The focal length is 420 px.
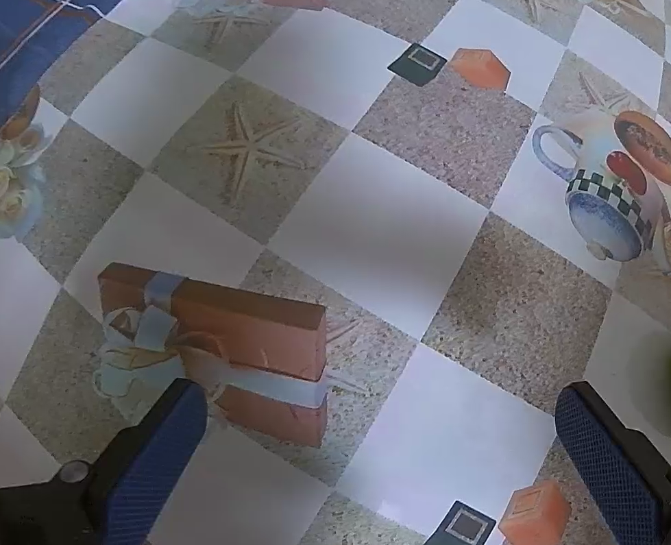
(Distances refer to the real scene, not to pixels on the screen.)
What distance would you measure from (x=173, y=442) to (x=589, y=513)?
0.510 feet

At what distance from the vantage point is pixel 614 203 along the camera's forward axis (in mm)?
163

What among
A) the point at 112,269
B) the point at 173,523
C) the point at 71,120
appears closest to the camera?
the point at 173,523

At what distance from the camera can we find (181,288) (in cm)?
15.2

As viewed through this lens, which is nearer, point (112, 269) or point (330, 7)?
point (112, 269)

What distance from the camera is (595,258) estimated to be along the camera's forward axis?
157mm

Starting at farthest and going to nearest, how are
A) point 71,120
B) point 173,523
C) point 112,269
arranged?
1. point 71,120
2. point 112,269
3. point 173,523

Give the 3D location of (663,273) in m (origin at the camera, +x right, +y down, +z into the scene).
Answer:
(0.153, 0.002, 0.155)

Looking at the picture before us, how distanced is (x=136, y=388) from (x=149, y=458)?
0.235ft

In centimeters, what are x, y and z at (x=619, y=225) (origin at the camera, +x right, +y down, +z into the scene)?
(12.9, -2.1, 16.0)

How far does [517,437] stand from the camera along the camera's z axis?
0.138 metres

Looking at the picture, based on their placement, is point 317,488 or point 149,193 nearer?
point 317,488

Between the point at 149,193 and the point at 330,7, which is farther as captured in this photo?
the point at 330,7

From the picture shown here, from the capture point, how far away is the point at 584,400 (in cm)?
9.0

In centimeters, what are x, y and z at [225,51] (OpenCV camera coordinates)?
(-5.7, -10.9, 18.4)

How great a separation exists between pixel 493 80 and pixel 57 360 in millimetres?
234

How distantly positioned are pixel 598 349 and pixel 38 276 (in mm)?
241

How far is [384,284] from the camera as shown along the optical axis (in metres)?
0.154

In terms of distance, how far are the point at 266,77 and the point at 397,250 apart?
0.102 m

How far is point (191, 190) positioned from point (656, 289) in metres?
0.210

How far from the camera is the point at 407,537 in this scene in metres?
0.128

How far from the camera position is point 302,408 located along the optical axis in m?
0.141

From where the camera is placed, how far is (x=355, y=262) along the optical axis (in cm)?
15.6
